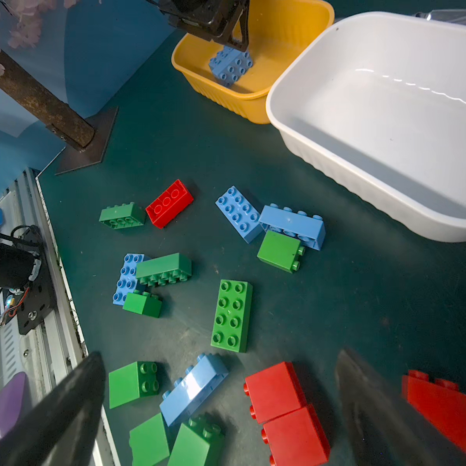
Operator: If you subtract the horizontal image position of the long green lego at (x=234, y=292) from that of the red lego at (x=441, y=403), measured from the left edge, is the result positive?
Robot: yes
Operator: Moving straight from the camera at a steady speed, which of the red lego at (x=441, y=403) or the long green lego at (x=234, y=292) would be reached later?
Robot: the long green lego
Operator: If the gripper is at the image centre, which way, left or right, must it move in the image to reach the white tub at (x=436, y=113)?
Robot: right
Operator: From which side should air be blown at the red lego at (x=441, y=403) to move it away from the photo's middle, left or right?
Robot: left
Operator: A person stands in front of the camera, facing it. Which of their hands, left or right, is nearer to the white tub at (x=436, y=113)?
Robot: left
